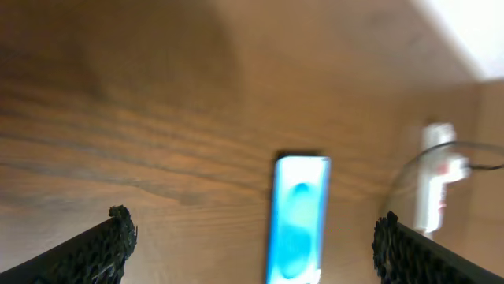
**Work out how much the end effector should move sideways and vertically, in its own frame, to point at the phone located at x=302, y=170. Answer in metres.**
0.051 m right; 0.073 m down.

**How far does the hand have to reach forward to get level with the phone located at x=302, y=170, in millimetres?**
157 mm.

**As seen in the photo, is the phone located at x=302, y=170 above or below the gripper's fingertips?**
Above.

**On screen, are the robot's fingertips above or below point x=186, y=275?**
Above.

